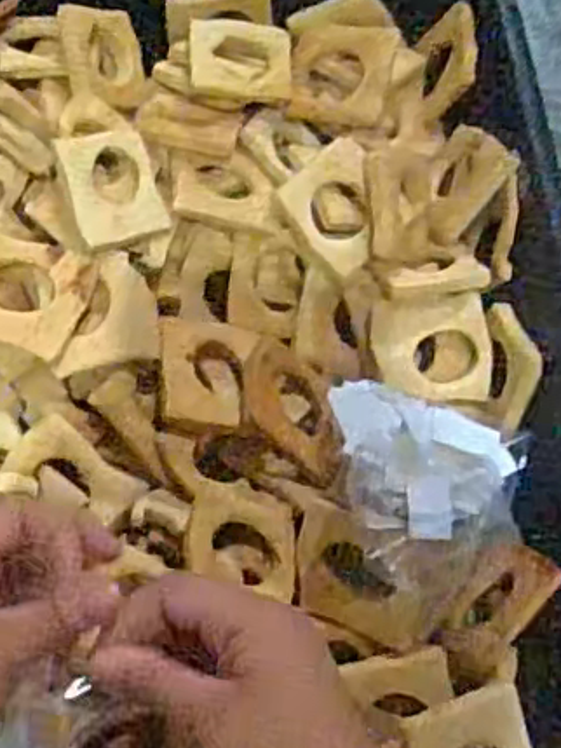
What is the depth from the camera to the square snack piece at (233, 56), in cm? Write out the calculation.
Edge pixels: (188, 61), (291, 61)
Real size across the line of sight ≈ 5.7 cm
Apparent size = 291 - 188 = 103 px
Focal length ≈ 1000 px
Distance from the camera = focal length × real size / apparent size = 1000 × 5.7 / 103 = 55.3 cm
